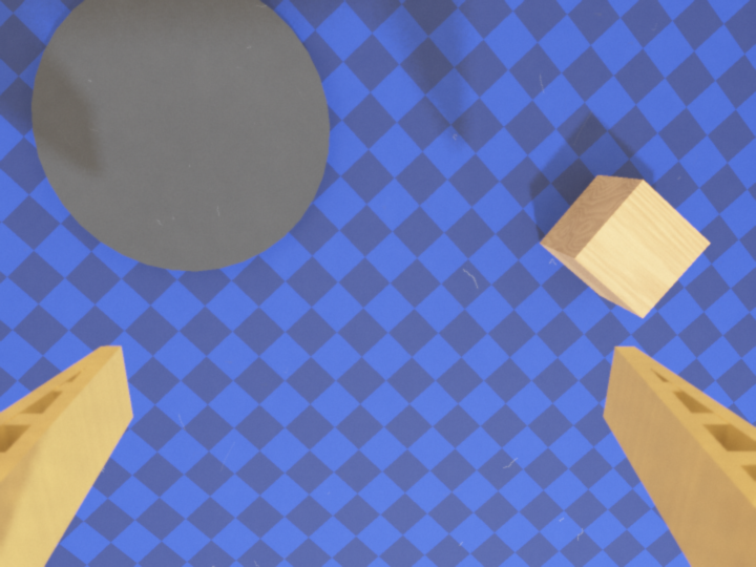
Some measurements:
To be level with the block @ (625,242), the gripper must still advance 6.1cm.
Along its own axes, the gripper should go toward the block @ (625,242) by 7.7cm right and 1.2cm up.
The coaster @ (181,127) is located 11.0cm from the end effector's fingertips.
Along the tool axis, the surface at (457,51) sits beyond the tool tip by 9.6cm.
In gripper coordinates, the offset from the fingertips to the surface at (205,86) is 5.1cm left, 5.5cm up and 8.4cm forward.
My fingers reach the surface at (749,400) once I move 14.6cm right, 6.1cm down and 8.6cm forward.
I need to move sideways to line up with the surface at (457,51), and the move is 2.9cm right.
